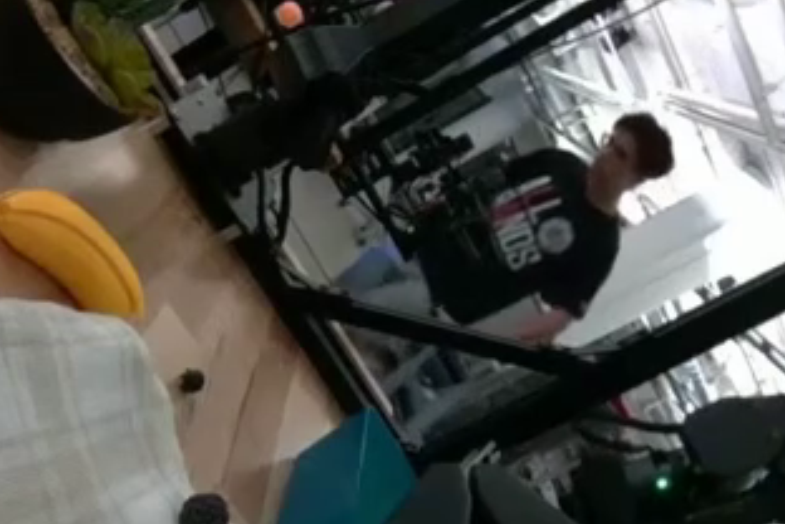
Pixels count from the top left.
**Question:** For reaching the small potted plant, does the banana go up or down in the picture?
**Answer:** Up

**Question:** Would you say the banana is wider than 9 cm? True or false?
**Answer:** False

